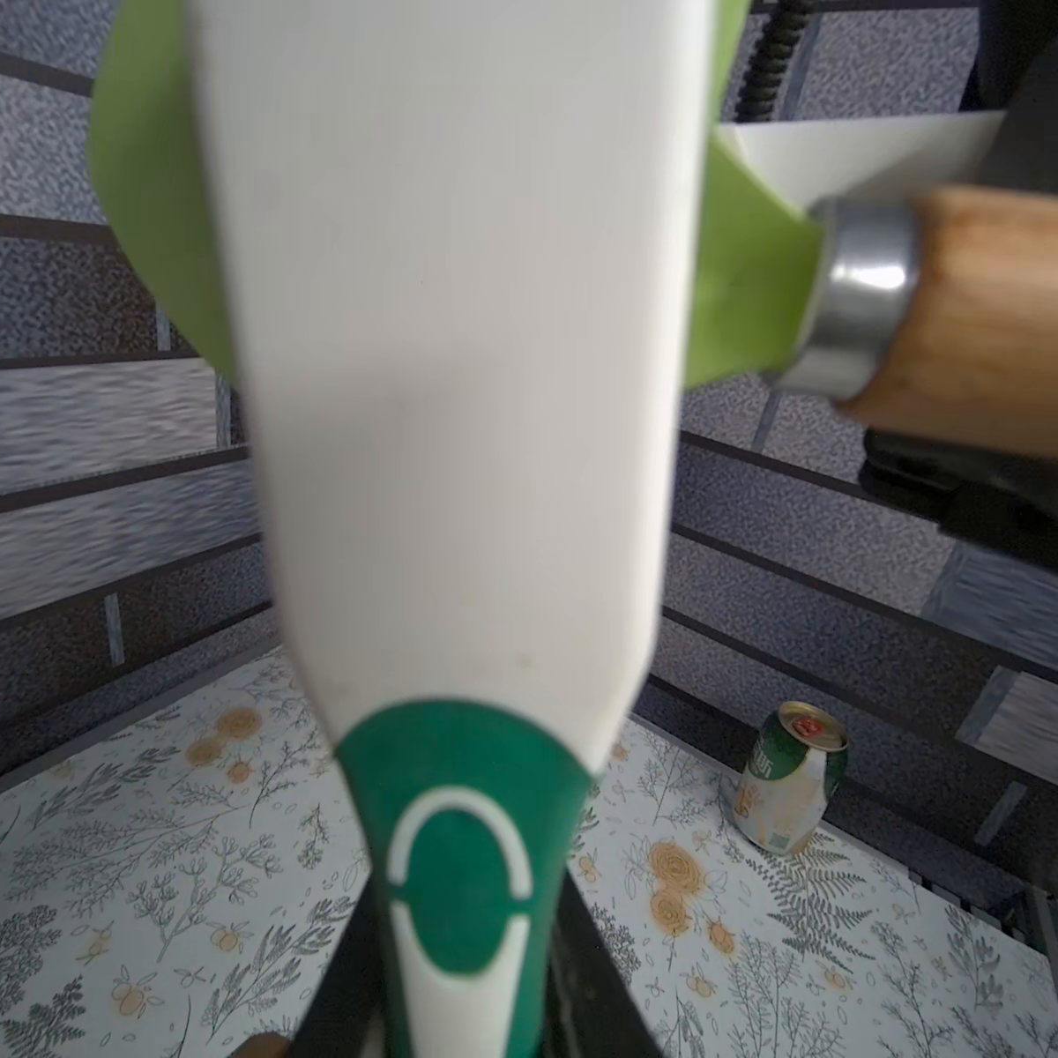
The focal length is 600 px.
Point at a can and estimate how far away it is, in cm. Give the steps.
Position in the image: (795, 769)
Endpoints: (748, 836), (830, 715)
Size in the image = √((830 − 748)² + (836 − 715)²) = 146 px
Real size ≈ 12.3 cm
Distance from the camera = focal length × real size / size in the image = 600 × 12.3 / 146 = 50.5 cm
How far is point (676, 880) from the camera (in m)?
0.486
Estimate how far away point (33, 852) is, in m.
0.420
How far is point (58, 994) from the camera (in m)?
0.350
